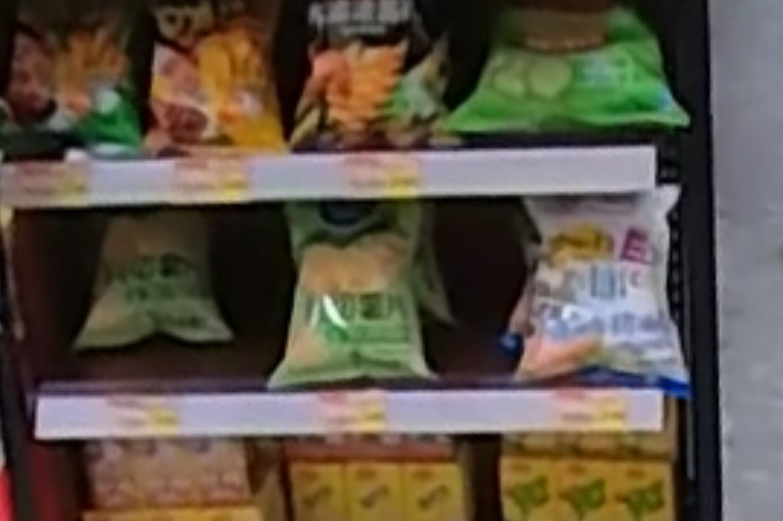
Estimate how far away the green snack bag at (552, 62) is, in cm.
155.8
